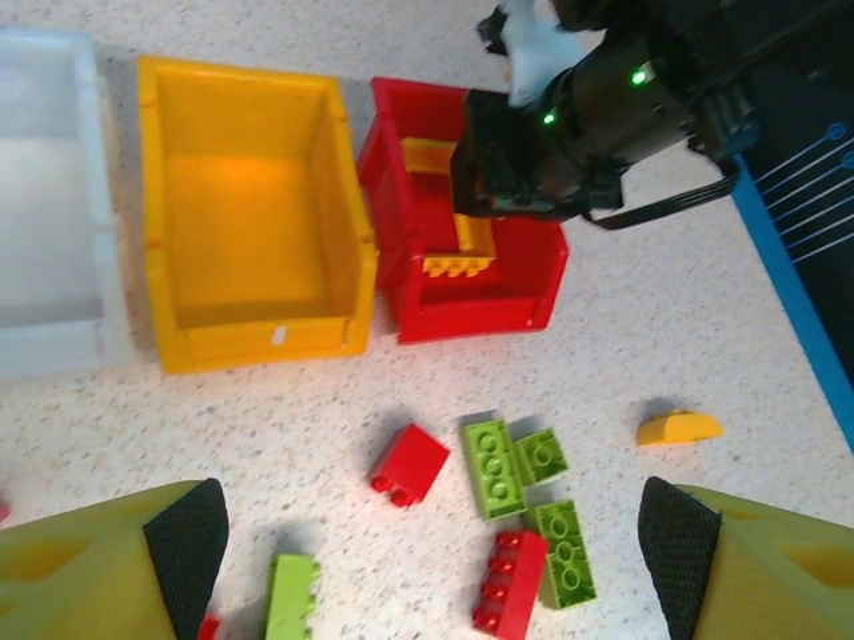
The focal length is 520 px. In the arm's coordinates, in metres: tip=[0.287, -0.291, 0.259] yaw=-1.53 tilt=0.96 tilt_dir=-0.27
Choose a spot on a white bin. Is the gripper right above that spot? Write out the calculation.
White bin: at (43, 247)
Spot straight below the gripper: (268, 535)
Error right in the picture: about -0.155 m
Error up in the picture: about 0.158 m
Picture right, in the arm's axes = (cos(yaw), sin(yaw)) = (cos(-1.53), sin(-1.53)) = (0.041, -0.999)
Picture up, in the arm's axes = (-sin(yaw), cos(yaw)) = (0.999, 0.041)
Move = error right * picture right + error up * picture up = -0.155 * (0.041, -0.999) + 0.158 * (0.999, 0.041) = (0.151, 0.161) m
New position = tip + move = (0.287, -0.291) + (0.151, 0.161) = (0.438, -0.130) m
Length of the move = sqrt(0.151^2 + 0.161^2) = 0.221 m
Lined up (within 0.02 m)? 0.221 >= 0.02, so no
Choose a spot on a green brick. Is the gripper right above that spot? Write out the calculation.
Green brick: at (494, 467)
Spot straight below the gripper: (268, 535)
Error right in the picture: about 0.145 m
Error up in the picture: about 0.047 m
Picture right, in the arm's axes = (cos(yaw), sin(yaw)) = (cos(-1.53), sin(-1.53)) = (0.041, -0.999)
Picture up, in the arm's axes = (-sin(yaw), cos(yaw)) = (0.999, 0.041)
Move = error right * picture right + error up * picture up = 0.145 * (0.041, -0.999) + 0.047 * (0.999, 0.041) = (0.053, -0.143) m
New position = tip + move = (0.287, -0.291) + (0.053, -0.143) = (0.340, -0.434) m
Length of the move = sqrt(0.053^2 + (-0.143)^2) = 0.153 m
Lined up (within 0.02 m)? 0.153 >= 0.02, so no
